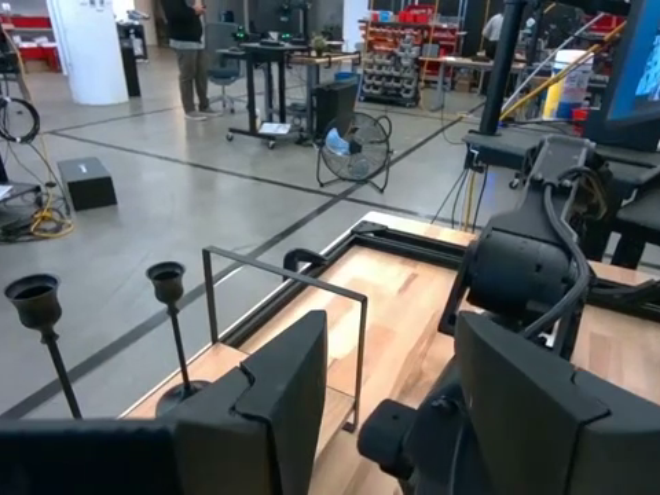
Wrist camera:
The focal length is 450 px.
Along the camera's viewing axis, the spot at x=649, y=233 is 98.9 cm out.
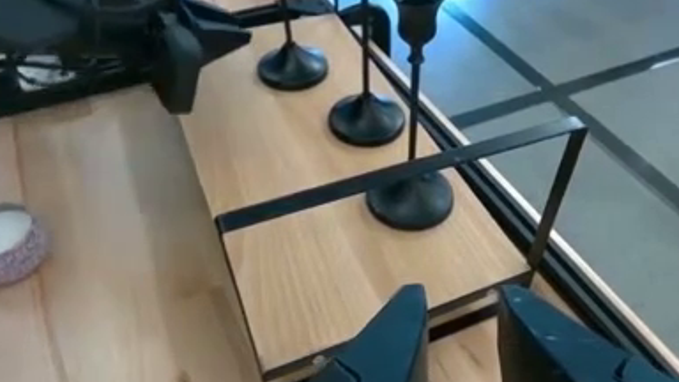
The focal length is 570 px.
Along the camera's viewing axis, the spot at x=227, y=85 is 56.8 cm out.
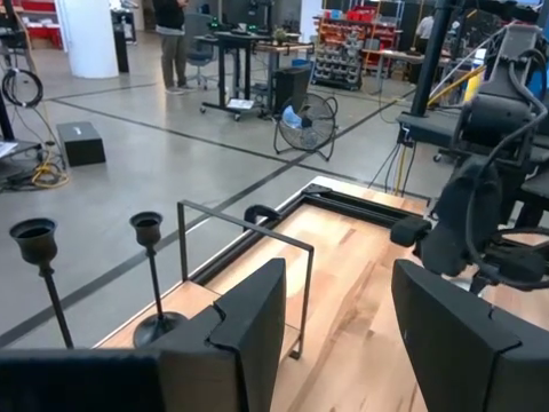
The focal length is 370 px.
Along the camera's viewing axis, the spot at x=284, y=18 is 463.7 cm out.
